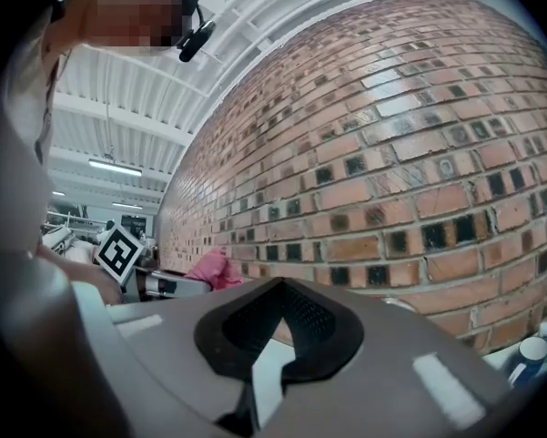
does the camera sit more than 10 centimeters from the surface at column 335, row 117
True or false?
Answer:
true
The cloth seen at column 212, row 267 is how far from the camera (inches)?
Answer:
8.7 inches
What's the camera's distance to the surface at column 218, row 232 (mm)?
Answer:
653 millimeters
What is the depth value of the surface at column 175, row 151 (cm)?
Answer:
228.3 centimeters
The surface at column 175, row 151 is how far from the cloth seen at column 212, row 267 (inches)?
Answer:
123.6 inches
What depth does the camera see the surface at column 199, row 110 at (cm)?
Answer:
147.5 centimeters
